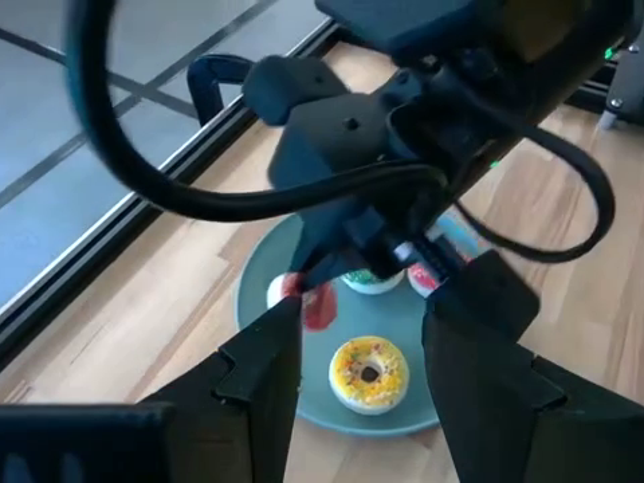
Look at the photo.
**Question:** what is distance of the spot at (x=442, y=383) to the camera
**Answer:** 90 mm

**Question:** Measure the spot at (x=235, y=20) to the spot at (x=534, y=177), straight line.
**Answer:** 2600 mm

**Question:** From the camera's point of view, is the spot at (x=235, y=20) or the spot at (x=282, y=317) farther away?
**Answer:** The spot at (x=235, y=20)

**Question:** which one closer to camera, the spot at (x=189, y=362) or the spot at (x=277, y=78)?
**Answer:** The spot at (x=277, y=78)

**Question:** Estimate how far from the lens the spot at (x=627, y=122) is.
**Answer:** 425 mm

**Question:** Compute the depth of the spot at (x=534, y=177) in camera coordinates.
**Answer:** 394 mm

